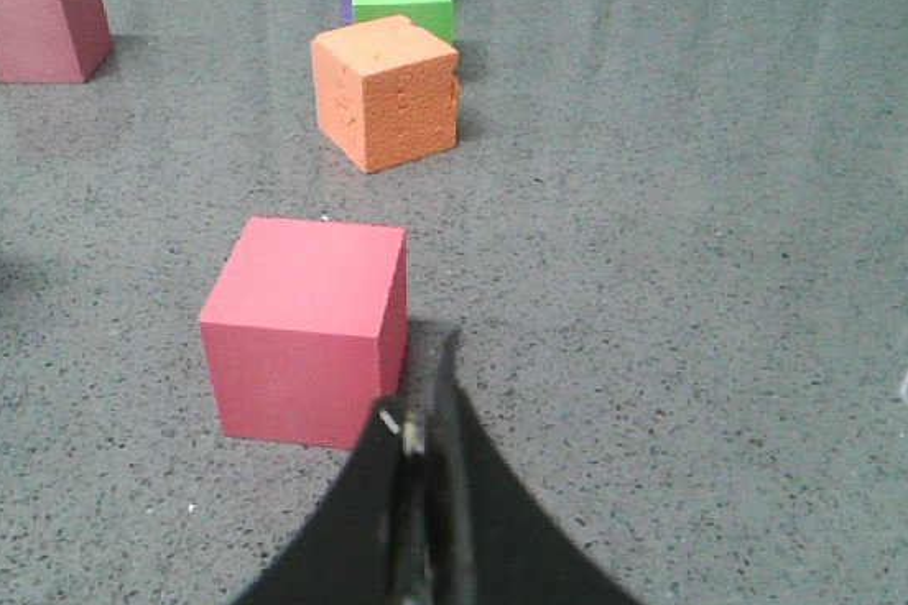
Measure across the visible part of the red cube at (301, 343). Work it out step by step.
Actual size ≈ 8.2 cm
Opposite edges: (294, 442), (311, 222)
Size in the image = √((311 - 294)² + (442 - 222)²) = 221 px
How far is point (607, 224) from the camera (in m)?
0.409
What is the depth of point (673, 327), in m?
0.348
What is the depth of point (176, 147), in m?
0.477
